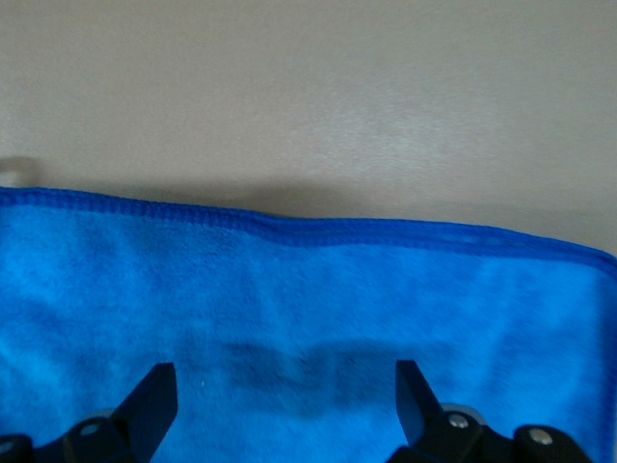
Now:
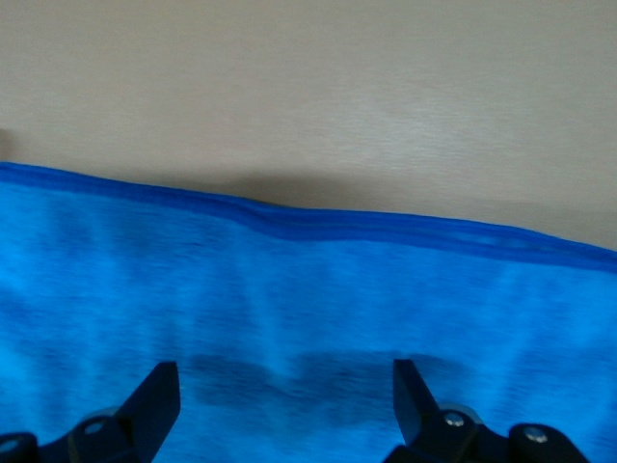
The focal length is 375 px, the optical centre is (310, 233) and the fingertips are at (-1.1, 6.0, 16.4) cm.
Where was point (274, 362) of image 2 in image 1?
[286, 356]
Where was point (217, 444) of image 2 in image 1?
[235, 433]
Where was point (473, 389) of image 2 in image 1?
[462, 370]
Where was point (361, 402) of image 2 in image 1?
[364, 388]
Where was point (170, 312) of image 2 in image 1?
[190, 316]
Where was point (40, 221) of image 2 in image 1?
[69, 239]
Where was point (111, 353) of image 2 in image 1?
[137, 356]
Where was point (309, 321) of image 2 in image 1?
[316, 318]
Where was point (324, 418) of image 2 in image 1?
[332, 403]
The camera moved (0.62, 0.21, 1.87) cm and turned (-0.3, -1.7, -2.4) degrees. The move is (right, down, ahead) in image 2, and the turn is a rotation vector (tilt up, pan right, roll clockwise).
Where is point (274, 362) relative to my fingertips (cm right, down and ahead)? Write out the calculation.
In image 1: (286, 356)
Lens distortion: small
With the camera's turn undone = (286, 356) rotated by (0.3, 1.7, 2.4) degrees = (292, 353)
Disparity in x = 292 - 274 = 18 px
Pixels from centre = 292 - 310 = -18 px
Depth = (focal length × move right - pixels from centre × move ahead) / disparity = (375 × 0.62 - (-18) × 1.87) / 18 = (232.5 - (-33.66)) / 18 = 266.16 / 18 = 14.8 cm
Right of the camera = (x - centre x) × depth / focal length = (274 - 310) × 14.8 / 375 = -1.4 cm
Down from the camera = (y - centre y) × depth / focal length = (362 - 233) × 14.8 / 375 = 5.1 cm
Offset = (right, down, depth) - fingertips = (-1.4, 5.1, 14.8) - (-1.1, 6.0, 16.4) = (-0.3, -0.9, -1.6) cm
Between the fingers? maybe
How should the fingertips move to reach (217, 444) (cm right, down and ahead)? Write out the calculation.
In image 1: (235, 433)
Lens distortion: small
With the camera's turn undone = (235, 433) rotated by (0.3, 1.7, 2.4) degrees = (239, 426)
Disparity in x = 239 - 217 = 22 px
Pixels from centre = 239 - 310 = -71 px
Depth = (focal length × move right - pixels from centre × move ahead) / disparity = (375 × 0.62 - (-71) × 1.87) / 22 = (232.5 - (-132.77)) / 22 = 365.27 / 22 = 16.6 cm
Right of the camera ≈ -4.2 cm
Down from the camera ≈ 9.5 cm
Offset = (right, down, depth) - fingertips = (-4.2, 9.5, 16.6) - (-1.1, 6.0, 16.4) = (-3.1, 3.5, 0.2) cm
Between the fingers? no
